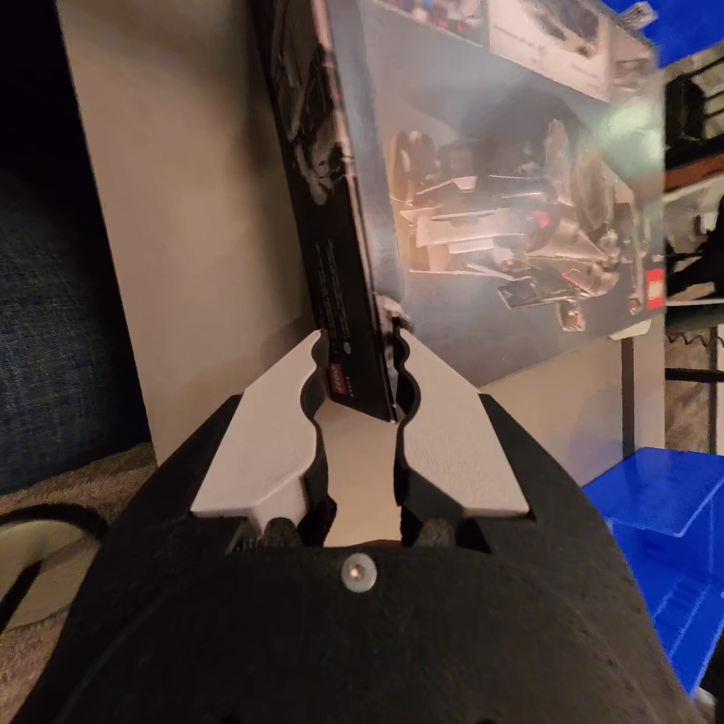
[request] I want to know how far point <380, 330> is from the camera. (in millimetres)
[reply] It's 145 mm away.
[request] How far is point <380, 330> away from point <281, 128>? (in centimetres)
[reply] It's about 13.5 cm.
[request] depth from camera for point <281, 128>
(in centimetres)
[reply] Roughly 17.6 cm from the viewpoint.
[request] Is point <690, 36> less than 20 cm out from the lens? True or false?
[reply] False
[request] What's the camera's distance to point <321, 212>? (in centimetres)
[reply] 15.8 cm.
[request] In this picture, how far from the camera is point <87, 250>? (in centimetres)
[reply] I'd estimate 17.6 cm.
